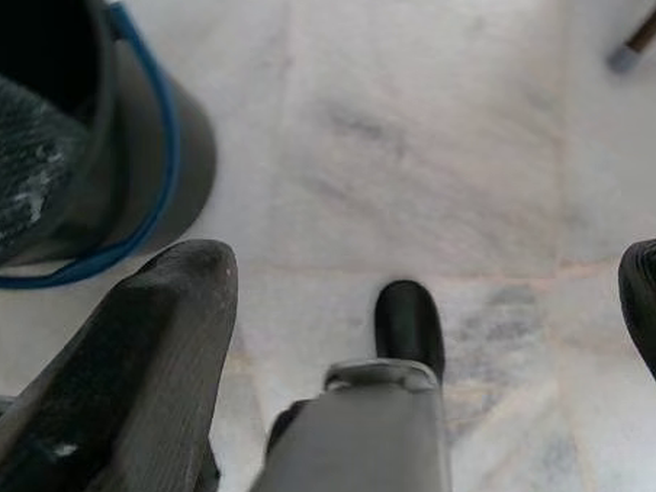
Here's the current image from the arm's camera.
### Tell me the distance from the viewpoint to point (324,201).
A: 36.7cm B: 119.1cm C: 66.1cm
C

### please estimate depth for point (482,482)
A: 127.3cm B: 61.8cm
B

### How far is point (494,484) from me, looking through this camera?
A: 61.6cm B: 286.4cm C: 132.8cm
A

